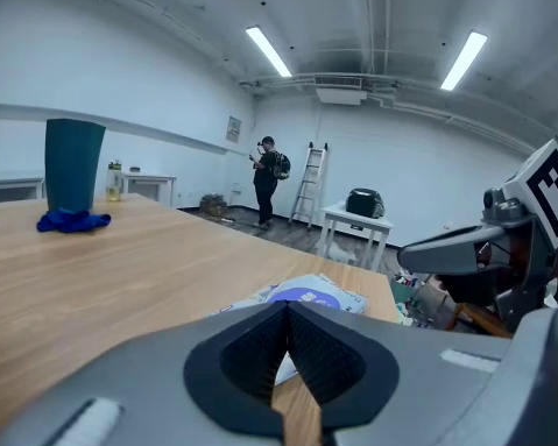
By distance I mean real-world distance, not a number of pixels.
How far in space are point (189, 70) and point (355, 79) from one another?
291.6 centimetres

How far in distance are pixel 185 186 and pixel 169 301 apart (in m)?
3.433

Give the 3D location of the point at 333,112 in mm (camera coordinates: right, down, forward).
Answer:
(1180, -2398, 3304)

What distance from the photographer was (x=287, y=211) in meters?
4.011

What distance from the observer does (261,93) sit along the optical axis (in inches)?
150.91

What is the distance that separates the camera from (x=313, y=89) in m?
3.372

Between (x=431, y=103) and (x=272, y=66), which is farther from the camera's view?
(x=272, y=66)

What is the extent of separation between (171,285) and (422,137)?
4186 mm

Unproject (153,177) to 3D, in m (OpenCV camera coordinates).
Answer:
(-1.757, -0.617, 2.117)

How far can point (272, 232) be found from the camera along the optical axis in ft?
10.075

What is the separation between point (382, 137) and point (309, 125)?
1602 mm

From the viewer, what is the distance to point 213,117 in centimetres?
309.2

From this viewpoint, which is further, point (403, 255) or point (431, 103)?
point (431, 103)

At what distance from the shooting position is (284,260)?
1.308 feet

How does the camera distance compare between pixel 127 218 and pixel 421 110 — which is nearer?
pixel 127 218

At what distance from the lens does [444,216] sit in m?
2.639

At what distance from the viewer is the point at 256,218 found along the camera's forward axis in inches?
151.84
